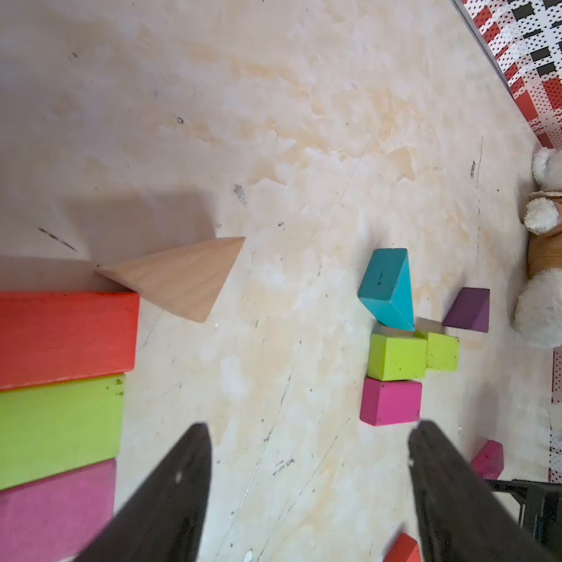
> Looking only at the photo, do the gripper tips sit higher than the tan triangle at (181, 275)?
No.
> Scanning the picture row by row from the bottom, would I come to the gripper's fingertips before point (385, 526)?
No.
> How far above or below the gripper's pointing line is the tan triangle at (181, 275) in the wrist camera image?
Move 0.5 in up.
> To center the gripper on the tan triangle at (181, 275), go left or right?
Left!
